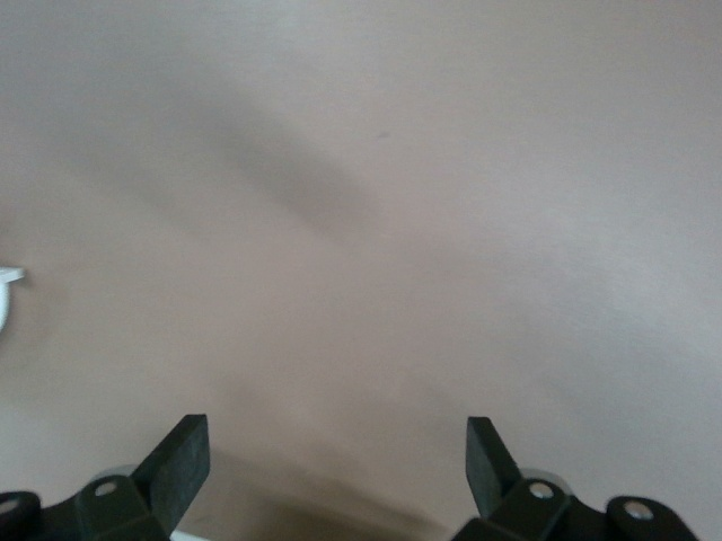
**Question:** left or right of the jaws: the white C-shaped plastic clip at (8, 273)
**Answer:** left

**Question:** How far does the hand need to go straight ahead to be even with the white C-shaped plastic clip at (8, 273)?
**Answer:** roughly 17.9 centimeters

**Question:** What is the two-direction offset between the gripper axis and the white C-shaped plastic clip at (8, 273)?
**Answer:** left 26.8 centimeters and up 4.8 centimeters

